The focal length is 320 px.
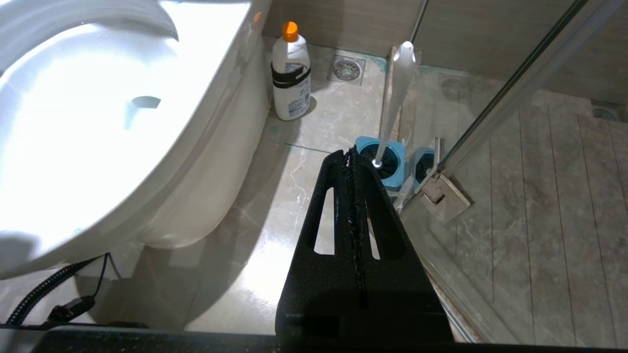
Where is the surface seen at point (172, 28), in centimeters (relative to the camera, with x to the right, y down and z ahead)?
(-21.0, -21.8, 47.0)

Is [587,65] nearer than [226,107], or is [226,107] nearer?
[587,65]

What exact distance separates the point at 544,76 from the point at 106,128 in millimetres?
612

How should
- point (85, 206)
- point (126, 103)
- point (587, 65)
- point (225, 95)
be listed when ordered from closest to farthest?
point (587, 65) < point (85, 206) < point (225, 95) < point (126, 103)

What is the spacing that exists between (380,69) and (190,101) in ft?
2.201

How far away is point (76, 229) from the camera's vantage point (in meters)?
0.291

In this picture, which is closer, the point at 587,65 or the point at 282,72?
the point at 587,65

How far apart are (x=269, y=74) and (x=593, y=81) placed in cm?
62.5

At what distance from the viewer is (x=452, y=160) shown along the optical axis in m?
0.377

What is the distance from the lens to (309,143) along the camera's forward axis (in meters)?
0.783

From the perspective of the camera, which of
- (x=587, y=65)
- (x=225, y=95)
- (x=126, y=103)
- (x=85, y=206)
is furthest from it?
(x=126, y=103)

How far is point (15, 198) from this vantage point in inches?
16.15

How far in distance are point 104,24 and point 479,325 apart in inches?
32.27

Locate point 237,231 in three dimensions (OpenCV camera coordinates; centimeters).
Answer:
(-16.6, 12.0, 68.4)

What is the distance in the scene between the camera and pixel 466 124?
35.5cm

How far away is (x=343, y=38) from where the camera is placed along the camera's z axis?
88.4 centimetres

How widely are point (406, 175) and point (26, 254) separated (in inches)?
19.97

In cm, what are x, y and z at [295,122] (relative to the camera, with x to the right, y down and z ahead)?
(-4.8, -13.4, 80.4)

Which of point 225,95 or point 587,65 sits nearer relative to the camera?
point 587,65

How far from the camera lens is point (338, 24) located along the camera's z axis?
84.6cm

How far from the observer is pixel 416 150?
531 mm

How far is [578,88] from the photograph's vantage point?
0.231 metres

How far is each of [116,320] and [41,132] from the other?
1.232ft
